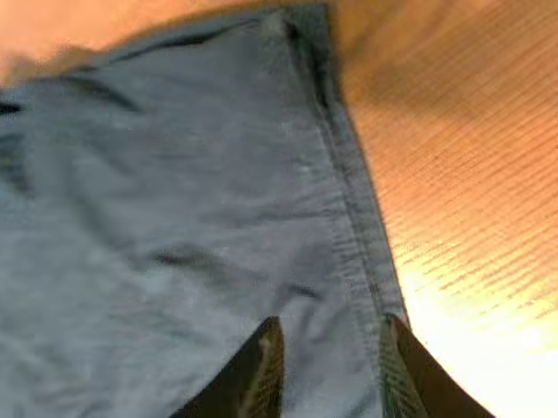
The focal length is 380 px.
**How much approach distance remains between the fingertips and the garment at [159, 209]? (Unit: cm) No need to be exact. Tell me briefly.**
That'd be 13 cm.

**lateral delta fingertips to the garment at [159, 209]
(Unit: cm) No need to be exact. Tell me briefly.**
From here, 10 cm to the left.

